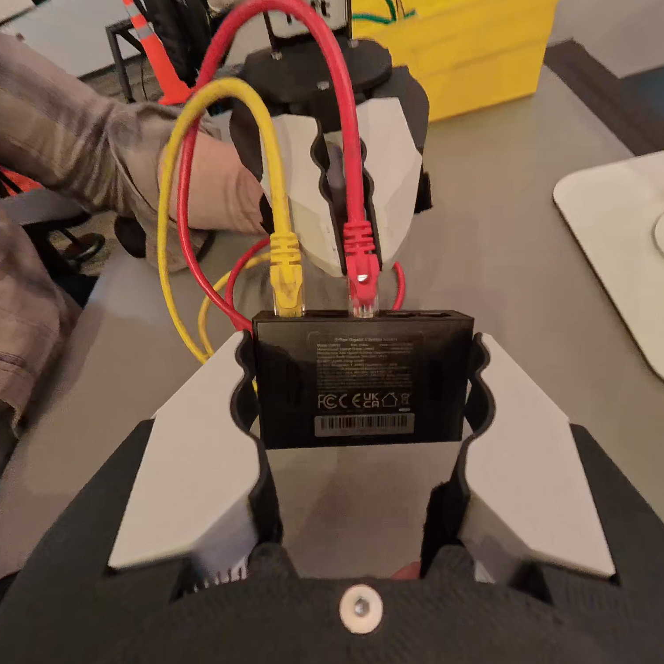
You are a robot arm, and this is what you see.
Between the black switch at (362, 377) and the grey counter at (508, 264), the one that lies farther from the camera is the grey counter.
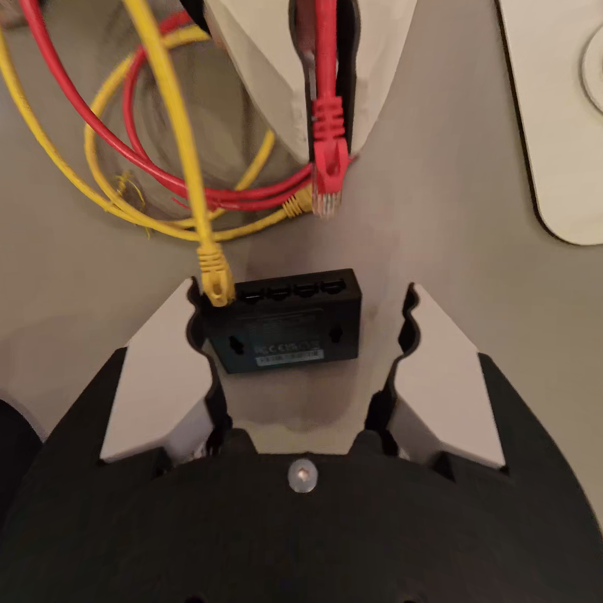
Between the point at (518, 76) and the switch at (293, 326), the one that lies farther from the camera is the point at (518, 76).
